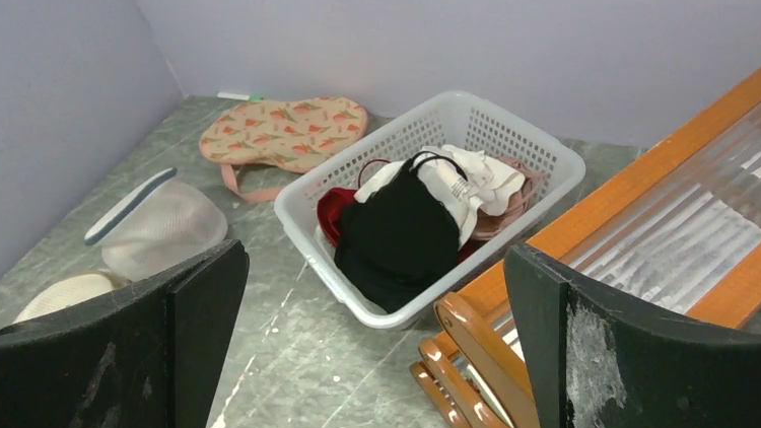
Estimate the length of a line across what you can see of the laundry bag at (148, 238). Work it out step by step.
True span ≈ 16.1 cm
Edge pixels: (112, 269), (203, 193)
Apparent span = sqrt((203 - 112)^2 + (269 - 193)^2) = 119 px
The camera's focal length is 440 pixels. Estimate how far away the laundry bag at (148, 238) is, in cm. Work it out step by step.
Depth = focal length * true span / apparent span = 440 * 16.1 / 119 = 59.5 cm
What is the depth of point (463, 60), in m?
0.710
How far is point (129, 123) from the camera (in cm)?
92.1
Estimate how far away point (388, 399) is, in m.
0.502
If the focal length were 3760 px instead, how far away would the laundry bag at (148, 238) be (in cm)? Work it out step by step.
Depth = focal length * true span / apparent span = 3760 * 16.1 / 119 = 508.7 cm
